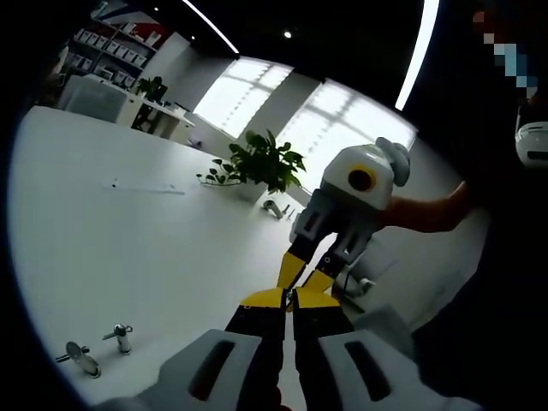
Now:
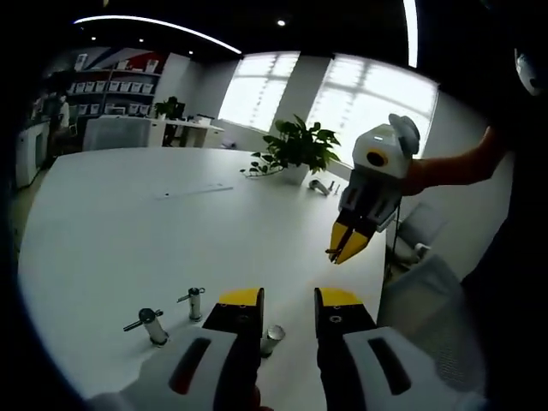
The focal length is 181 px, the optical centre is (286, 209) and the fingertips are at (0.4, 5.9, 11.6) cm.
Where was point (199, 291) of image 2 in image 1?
[125, 330]
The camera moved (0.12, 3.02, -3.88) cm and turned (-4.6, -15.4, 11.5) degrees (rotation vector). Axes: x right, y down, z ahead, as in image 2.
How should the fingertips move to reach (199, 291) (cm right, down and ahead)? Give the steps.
In image 1: (125, 330)
Lens distortion: too large to triangulate
Depth ≈ 16.9 cm
Right of the camera ≈ -9.8 cm
Down from the camera ≈ 9.2 cm
From the fingertips = (right, down, depth) − fingertips = (-9.8, 9.2, 16.9) − (0.4, 5.9, 11.6) = (-10.2, 3.3, 5.3) cm
Is that point where the fingertips would close? no
